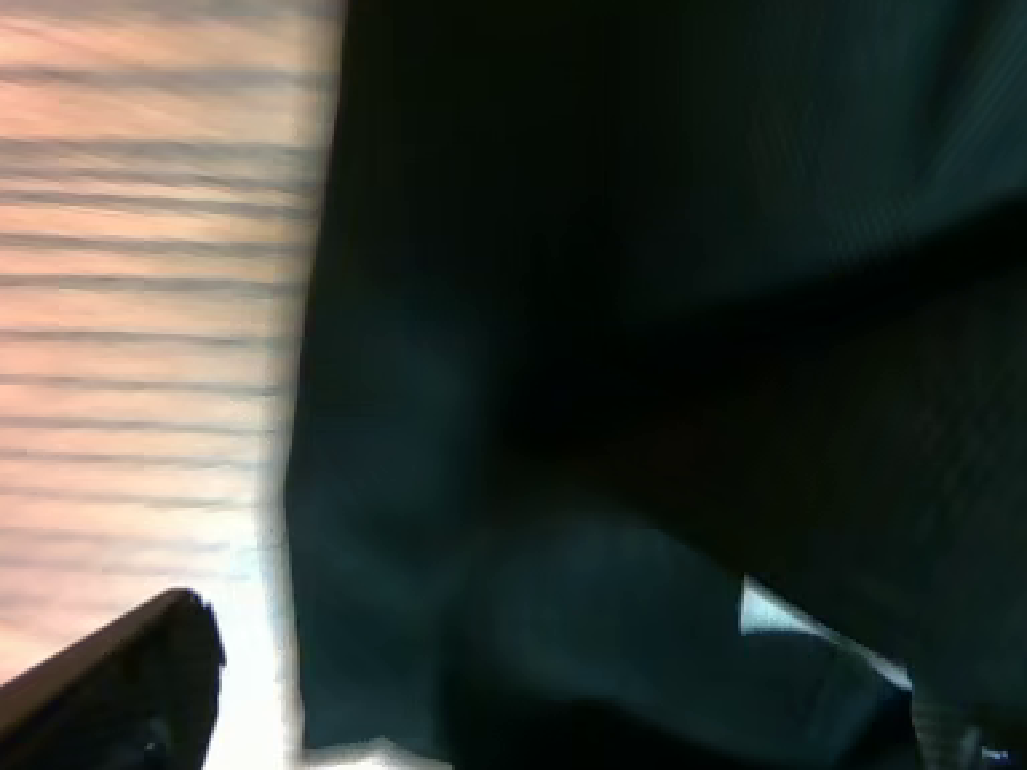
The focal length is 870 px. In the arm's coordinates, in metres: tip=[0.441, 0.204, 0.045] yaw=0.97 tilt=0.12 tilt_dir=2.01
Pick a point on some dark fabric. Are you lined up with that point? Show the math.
Dark fabric: at (873, 244)
Spot straight below the gripper: (547, 441)
Offset right in the picture ≈ 0.048 m
Offset up in the picture ≈ 0.033 m
Picture right, in the arm's axes = (cos(yaw), sin(yaw)) = (cos(0.97), sin(0.97)) = (0.565, 0.825)
Picture up, in the arm's axes = (-sin(yaw), cos(yaw)) = (-0.825, 0.565)
Move = offset right × picture right + offset up × picture up = 0.048 × (0.565, 0.825) + 0.033 × (-0.825, 0.565) = (0.000, 0.058) m
Goal = tip + move = (0.441, 0.204) + (0.000, 0.058) = (0.441, 0.262) m
Distance to move = √(0.000² + 0.058²) = 0.058 m
Lined up (within 0.02 m)? 0.058 ≥ 0.02, so no
